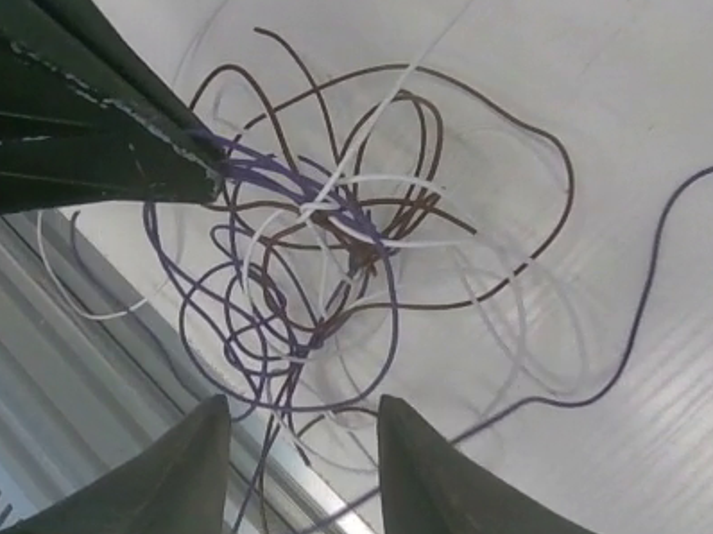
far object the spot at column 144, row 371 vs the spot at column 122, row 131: The spot at column 144, row 371
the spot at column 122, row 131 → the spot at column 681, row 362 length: 21.5 centimeters
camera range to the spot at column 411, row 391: 30.0 centimeters
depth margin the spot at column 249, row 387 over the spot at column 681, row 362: 5.3 centimeters
